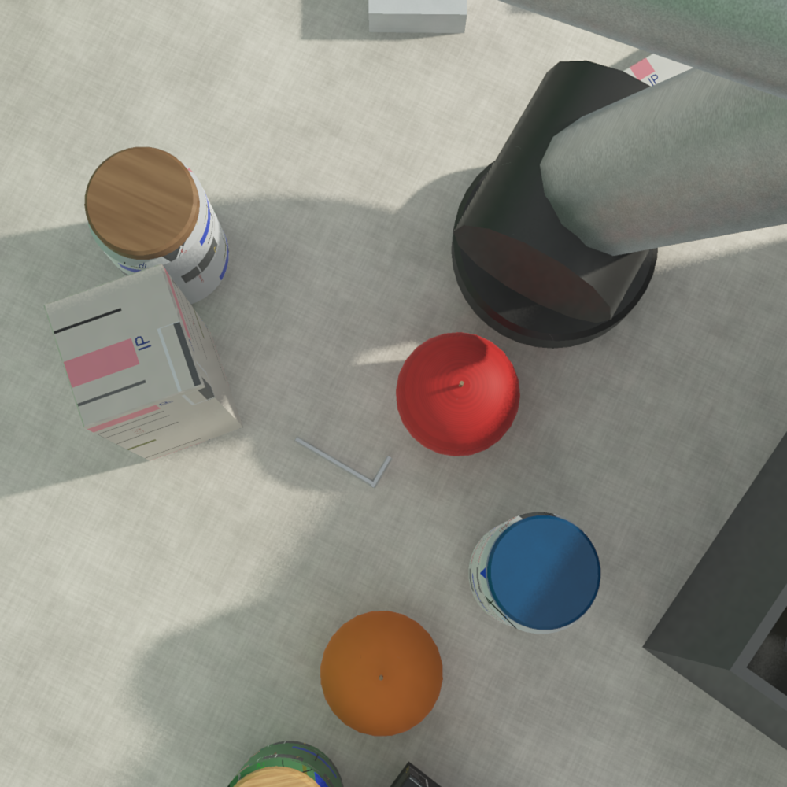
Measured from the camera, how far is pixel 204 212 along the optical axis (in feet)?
2.515

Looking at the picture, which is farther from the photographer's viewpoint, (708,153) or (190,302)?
(190,302)

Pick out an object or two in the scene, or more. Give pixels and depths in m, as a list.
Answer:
- jar (535,573): 0.717 m

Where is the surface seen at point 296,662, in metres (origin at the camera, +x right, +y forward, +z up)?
(-0.065, 0.841, -0.180)

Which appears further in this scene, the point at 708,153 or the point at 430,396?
the point at 430,396

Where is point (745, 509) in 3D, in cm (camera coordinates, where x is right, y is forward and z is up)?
(23.2, 82.5, -7.6)

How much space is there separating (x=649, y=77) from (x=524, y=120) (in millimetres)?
185

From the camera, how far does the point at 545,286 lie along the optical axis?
2.457ft

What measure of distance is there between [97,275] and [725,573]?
468mm

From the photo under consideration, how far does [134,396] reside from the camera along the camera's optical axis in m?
0.676

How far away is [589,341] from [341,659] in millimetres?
277

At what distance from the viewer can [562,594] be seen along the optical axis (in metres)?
0.716

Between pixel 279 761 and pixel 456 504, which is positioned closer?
pixel 279 761

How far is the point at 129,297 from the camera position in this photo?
68.4 cm

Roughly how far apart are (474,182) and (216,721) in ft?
1.320

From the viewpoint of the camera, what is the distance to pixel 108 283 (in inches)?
26.97

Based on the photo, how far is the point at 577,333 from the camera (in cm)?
84.0

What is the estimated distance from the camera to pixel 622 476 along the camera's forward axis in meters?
0.860
